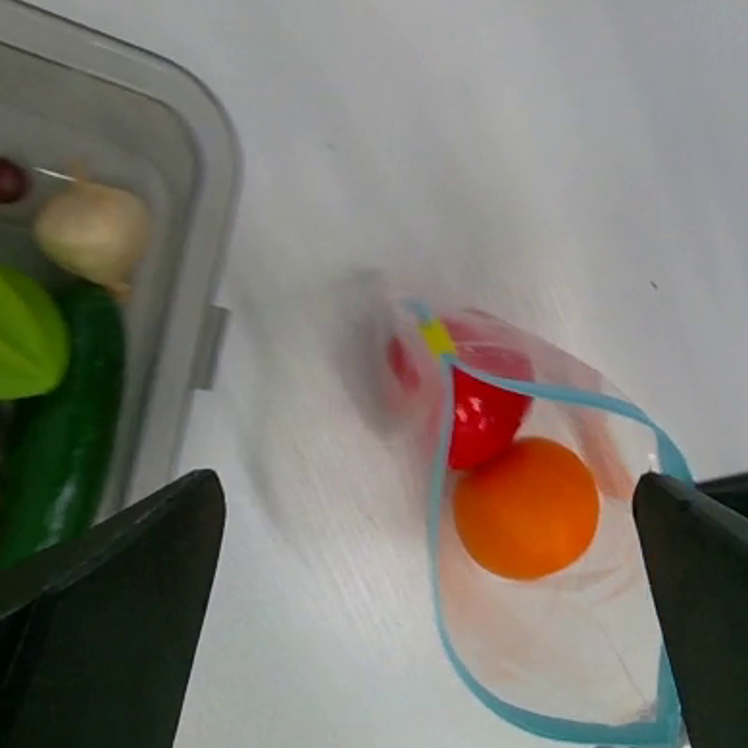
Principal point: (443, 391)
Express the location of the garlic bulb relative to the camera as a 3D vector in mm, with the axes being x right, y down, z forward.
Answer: (-151, -70, 320)
